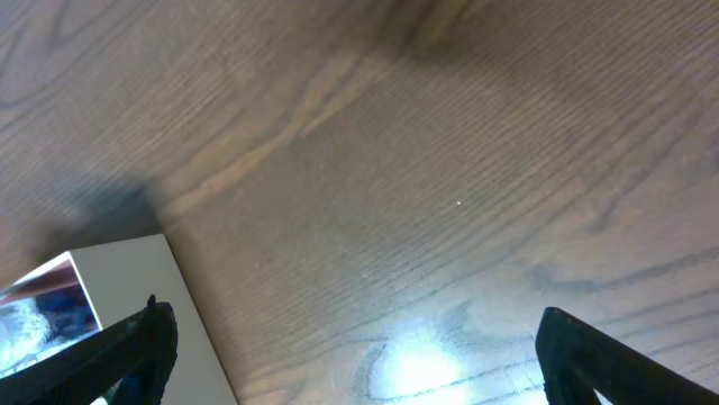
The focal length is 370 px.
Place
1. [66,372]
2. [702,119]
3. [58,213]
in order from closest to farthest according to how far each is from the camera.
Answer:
[66,372] → [702,119] → [58,213]

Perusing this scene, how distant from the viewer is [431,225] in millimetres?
280

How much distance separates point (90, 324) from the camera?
30.7 centimetres

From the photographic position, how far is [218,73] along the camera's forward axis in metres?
0.326

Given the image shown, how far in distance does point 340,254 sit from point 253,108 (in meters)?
0.148

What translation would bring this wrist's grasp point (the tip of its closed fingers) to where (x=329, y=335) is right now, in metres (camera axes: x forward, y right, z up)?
(0.214, -0.022, -0.080)

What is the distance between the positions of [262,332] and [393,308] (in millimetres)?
124

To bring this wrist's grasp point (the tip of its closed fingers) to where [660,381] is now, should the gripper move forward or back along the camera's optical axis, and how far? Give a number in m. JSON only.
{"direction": "back", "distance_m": 0.035}

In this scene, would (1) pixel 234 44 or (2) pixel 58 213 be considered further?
(2) pixel 58 213

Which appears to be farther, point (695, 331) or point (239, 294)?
point (239, 294)

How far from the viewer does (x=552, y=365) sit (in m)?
0.088

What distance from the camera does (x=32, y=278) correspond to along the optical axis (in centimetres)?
28.1

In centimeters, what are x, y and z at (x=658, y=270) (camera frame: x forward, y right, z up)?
(24.0, 20.2, -4.7)

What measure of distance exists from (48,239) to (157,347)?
42.3cm

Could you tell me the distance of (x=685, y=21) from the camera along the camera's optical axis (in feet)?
0.753

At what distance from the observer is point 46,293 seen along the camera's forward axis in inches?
11.20

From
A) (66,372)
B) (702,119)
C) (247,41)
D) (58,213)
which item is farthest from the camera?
(58,213)

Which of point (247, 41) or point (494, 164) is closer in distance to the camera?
point (494, 164)

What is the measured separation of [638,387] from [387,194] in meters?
0.231

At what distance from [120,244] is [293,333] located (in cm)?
16.4

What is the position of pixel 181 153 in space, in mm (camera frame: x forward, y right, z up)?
(341, -164, 44)

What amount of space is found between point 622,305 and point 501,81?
0.578ft

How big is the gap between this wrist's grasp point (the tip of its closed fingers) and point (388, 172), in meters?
0.203

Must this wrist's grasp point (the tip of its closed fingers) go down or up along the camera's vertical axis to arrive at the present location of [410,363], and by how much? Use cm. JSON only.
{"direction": "down", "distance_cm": 9.6}

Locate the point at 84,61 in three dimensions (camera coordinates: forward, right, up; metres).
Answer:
(0.369, -0.278, 0.142)

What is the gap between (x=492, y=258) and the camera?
26.9 centimetres

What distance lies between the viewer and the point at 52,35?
380mm
